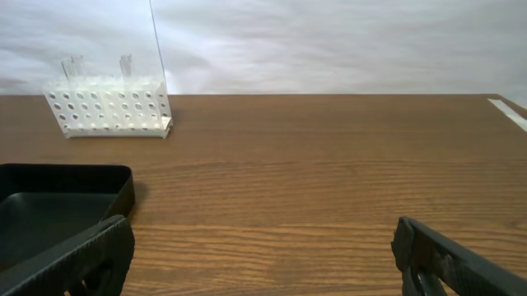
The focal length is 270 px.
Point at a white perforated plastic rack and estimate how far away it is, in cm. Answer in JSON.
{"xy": [103, 106], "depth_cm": 43.3}
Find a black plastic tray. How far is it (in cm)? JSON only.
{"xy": [59, 197], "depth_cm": 34.1}
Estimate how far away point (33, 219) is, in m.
0.312
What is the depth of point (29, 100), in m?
0.584
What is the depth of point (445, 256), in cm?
6.7
